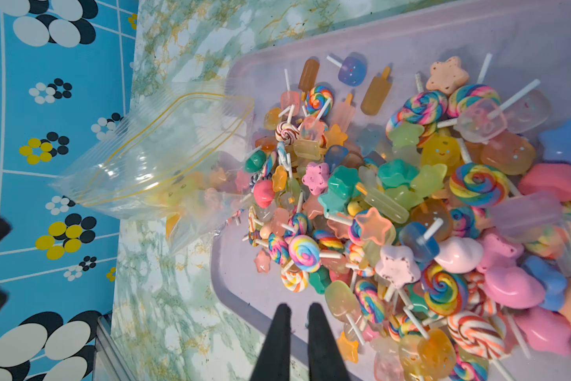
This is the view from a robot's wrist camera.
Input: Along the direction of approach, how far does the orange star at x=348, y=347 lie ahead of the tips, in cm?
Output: approximately 6.7 cm
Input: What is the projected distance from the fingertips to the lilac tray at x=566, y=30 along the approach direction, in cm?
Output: approximately 9.9 cm
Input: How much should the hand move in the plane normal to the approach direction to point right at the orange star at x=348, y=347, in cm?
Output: right by 4.5 cm, down by 12.6 cm
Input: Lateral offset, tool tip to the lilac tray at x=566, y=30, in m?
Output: right by 0.150 m
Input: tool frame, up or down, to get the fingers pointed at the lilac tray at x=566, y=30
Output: up
